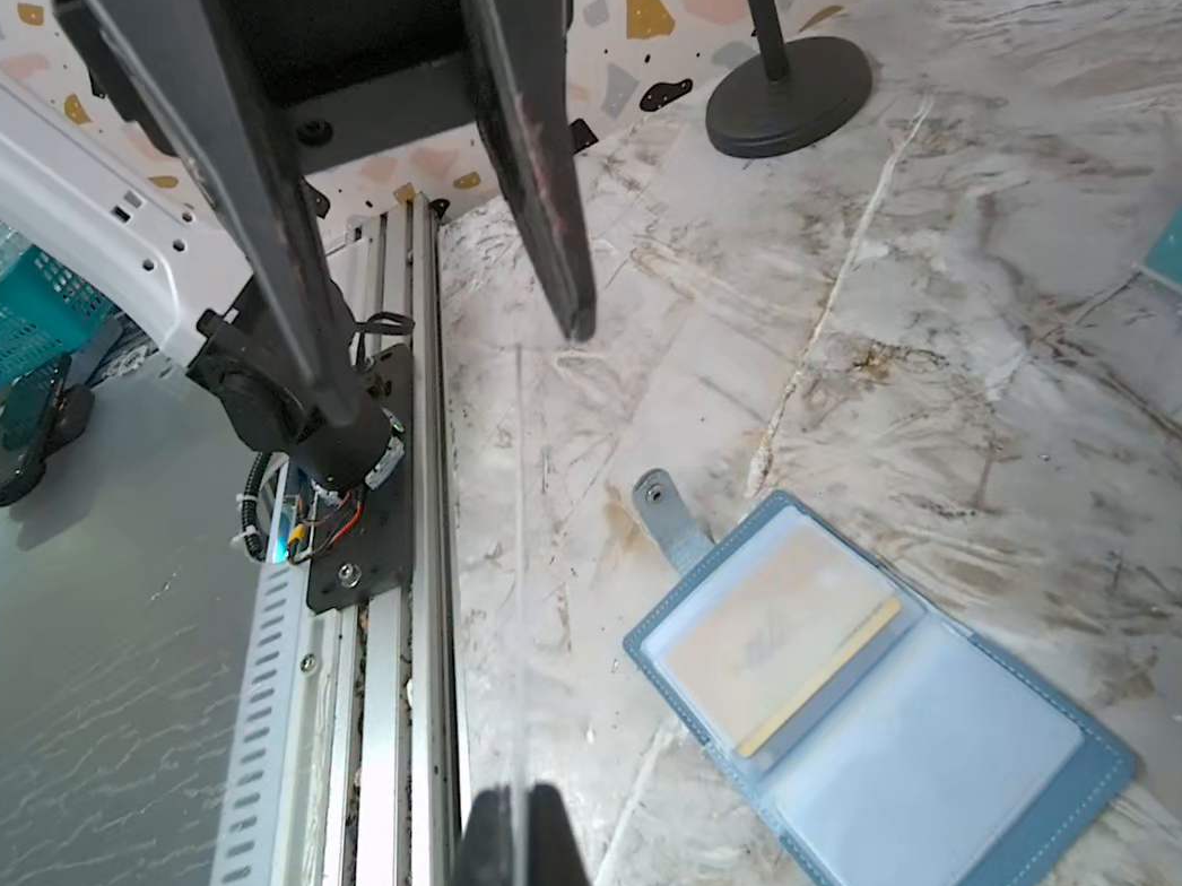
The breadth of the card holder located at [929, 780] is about 4.0 inches.
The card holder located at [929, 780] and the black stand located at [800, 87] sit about 16.9 inches from each other.
